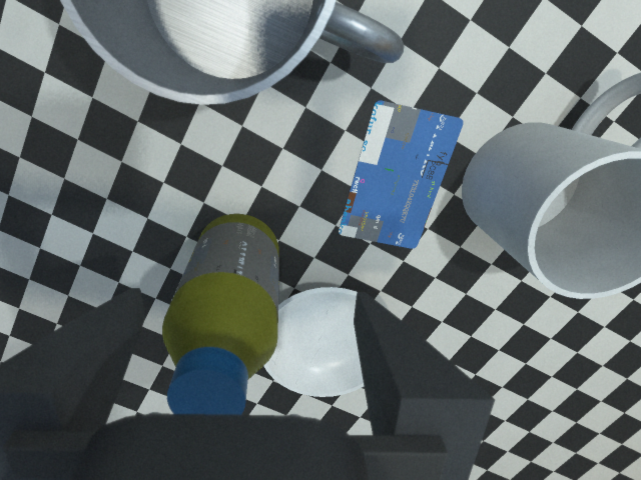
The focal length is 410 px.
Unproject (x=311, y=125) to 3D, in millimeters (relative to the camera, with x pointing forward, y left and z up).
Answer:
(243, 6, 67)

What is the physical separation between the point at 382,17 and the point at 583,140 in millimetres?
117

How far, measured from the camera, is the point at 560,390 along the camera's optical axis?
1.141 ft

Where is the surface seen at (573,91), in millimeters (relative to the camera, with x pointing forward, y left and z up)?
(249, -143, 85)

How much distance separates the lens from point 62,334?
0.125 metres

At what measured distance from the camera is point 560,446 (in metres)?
0.376

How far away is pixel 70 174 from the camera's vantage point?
9.47 inches

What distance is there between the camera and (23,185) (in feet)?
0.789

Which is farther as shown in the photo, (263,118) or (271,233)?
(271,233)

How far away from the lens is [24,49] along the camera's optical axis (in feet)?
0.692

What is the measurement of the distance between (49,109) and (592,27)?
0.303 m

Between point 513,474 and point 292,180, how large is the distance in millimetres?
338

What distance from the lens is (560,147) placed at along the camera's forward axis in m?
0.207

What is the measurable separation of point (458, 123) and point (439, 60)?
1.47 inches

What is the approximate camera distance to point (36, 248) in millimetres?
258
